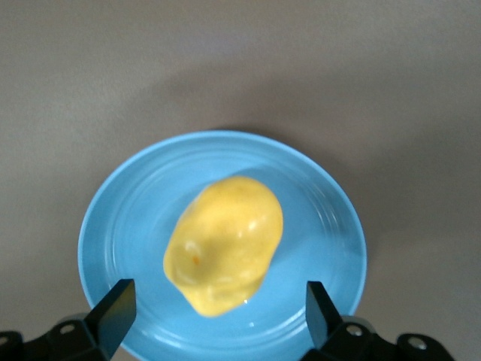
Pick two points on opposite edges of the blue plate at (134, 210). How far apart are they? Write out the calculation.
True size ~ 19.0 cm
Edges: (79, 245), (364, 245)
Size in pixels = 364 - 79 = 285 px
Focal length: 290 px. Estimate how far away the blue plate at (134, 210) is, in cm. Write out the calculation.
Distance = focal length * true size / size in pixels = 290 * 19.0 / 285 = 19.3 cm
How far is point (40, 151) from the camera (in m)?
0.20
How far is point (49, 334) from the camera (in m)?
0.10
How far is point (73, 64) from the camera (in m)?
0.19
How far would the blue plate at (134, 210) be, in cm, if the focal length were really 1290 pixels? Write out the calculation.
Distance = focal length * true size / size in pixels = 1290 * 19.0 / 285 = 86.0 cm
